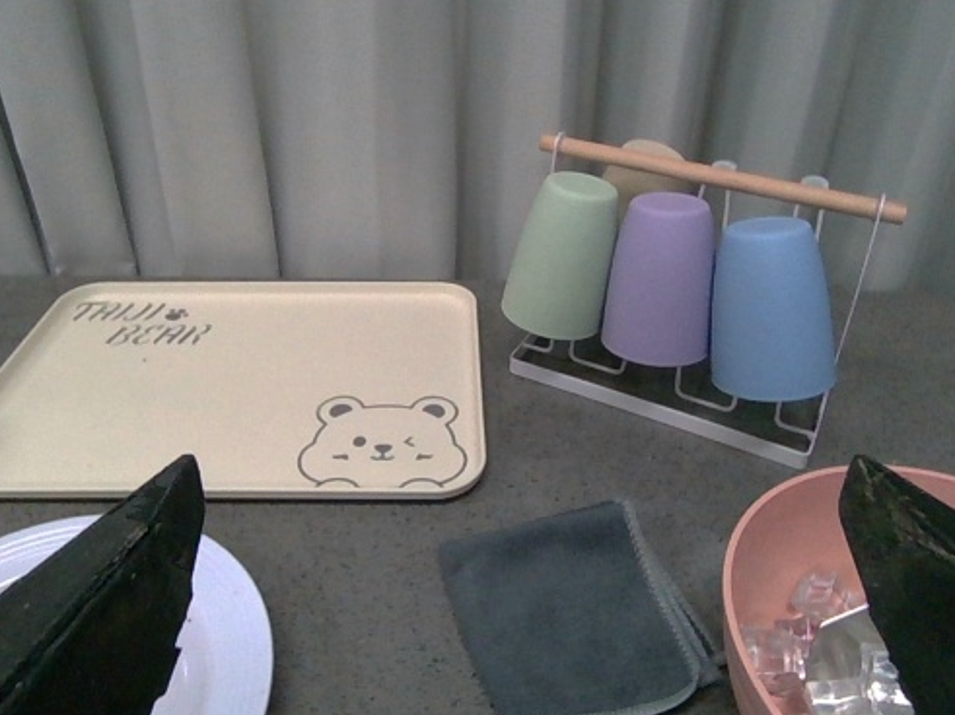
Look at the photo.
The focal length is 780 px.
- the grey cloth @ column 582, row 632 forward distance from tips along the gripper's axis: 19.3 centimeters
- left-right and up-down from the tool axis to the grey cloth @ column 582, row 632: right by 6.6 centimeters, then down by 29.0 centimeters
- the plate @ column 211, row 710 vertical alignment error from the gripper axis, hand camera: down by 27.5 centimeters
